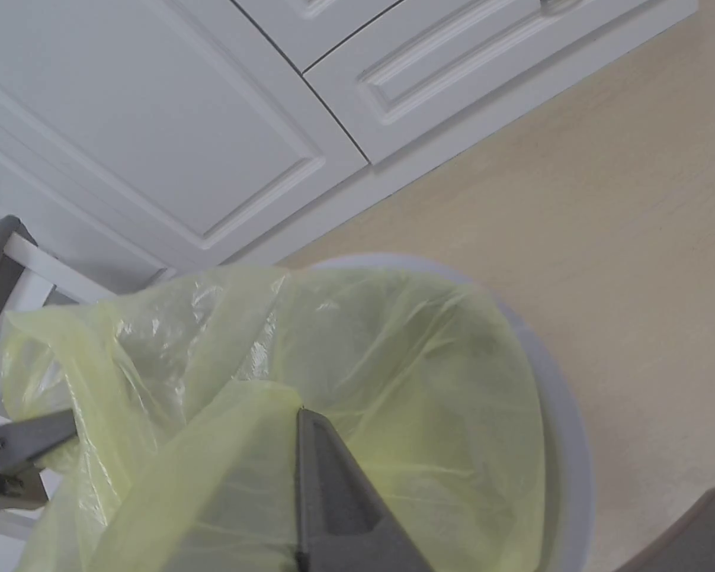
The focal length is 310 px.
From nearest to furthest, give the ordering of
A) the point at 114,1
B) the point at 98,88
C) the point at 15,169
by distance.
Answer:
1. the point at 114,1
2. the point at 98,88
3. the point at 15,169

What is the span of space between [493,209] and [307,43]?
328mm

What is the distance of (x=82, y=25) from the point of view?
0.646 feet

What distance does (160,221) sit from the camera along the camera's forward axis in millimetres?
477

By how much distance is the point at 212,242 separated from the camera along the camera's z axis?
0.543 m

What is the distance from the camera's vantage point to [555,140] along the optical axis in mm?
397

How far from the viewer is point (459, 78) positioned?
377mm

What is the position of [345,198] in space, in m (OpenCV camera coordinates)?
(-0.018, -0.152, 0.526)

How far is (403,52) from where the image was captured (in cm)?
34.0

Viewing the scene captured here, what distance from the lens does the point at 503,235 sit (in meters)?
0.388

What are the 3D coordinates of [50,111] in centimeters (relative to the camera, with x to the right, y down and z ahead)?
(-44.4, -25.8, 26.0)

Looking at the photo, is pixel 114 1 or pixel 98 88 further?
pixel 98 88

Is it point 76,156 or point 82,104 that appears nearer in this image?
point 82,104

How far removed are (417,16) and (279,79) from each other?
0.644ft

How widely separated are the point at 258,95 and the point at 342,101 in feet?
0.382

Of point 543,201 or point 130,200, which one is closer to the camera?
point 543,201

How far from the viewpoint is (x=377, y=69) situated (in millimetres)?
352

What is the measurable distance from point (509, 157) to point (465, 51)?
0.166 meters

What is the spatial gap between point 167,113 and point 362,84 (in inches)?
10.93

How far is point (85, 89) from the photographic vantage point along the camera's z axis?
26.1 cm

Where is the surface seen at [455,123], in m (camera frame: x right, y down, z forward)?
(0.162, -0.247, 0.442)

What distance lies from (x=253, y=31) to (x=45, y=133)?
0.373m

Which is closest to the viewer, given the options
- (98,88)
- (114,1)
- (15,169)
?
(114,1)
